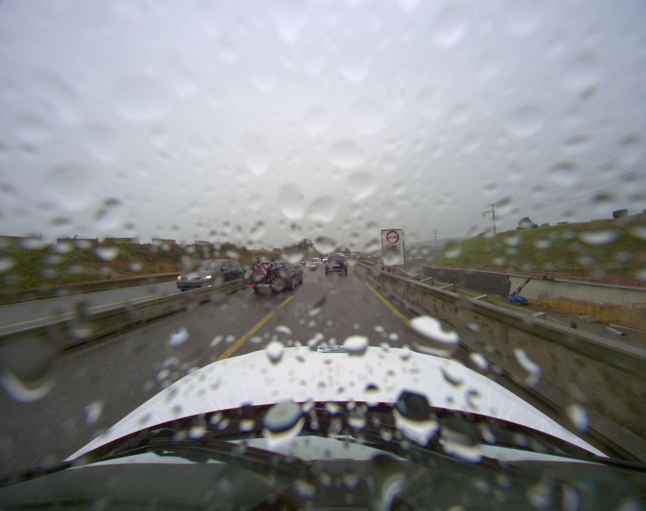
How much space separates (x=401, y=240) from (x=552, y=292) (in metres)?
48.9

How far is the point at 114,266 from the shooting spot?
69.6 feet

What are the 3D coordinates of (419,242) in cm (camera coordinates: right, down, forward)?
(501, -63, 1317)

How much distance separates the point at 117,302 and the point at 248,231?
5418 mm

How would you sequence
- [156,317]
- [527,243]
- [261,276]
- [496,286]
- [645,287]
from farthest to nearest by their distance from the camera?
[527,243] > [496,286] > [645,287] > [261,276] > [156,317]

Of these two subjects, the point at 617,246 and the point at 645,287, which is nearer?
the point at 645,287

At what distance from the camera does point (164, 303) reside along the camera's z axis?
6.70 meters

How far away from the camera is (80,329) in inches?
177

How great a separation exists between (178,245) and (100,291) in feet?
82.9

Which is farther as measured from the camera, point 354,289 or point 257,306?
point 354,289

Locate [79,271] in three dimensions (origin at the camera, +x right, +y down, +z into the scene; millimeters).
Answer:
(-18318, 1261, 17863)

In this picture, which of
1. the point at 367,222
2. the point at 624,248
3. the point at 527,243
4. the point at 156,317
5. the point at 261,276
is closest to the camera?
the point at 156,317

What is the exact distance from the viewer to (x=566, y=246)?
52.9 meters

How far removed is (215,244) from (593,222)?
282ft

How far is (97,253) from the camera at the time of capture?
20944 mm

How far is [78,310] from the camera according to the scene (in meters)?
7.32

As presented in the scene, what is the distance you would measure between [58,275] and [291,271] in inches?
712

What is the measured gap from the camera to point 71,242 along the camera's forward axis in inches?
846

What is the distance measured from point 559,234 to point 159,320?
8292 centimetres

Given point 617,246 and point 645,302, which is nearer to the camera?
point 645,302

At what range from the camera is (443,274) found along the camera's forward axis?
12690mm

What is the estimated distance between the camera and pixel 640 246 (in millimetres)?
38104

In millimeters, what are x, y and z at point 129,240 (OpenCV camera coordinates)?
(-24612, -1711, 30020)
